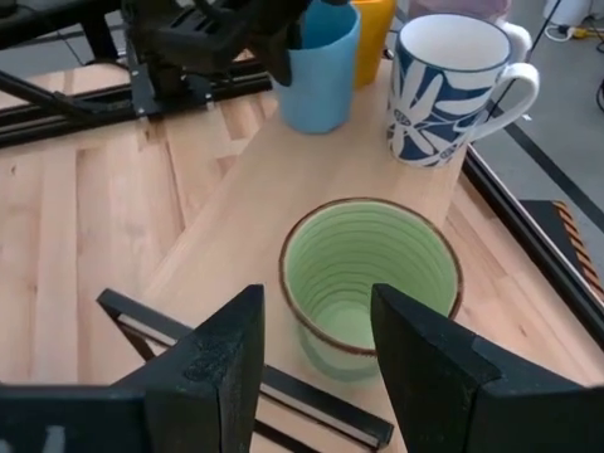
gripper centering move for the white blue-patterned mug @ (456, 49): Right 12.1 centimeters and up 7.5 centimeters
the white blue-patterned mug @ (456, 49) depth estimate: 31.0 centimeters
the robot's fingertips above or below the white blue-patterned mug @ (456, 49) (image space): Below
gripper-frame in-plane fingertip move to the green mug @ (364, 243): Right 3.7 centimeters and down 3.6 centimeters
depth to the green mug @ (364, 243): 23.7 centimeters
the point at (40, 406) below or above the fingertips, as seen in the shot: Below
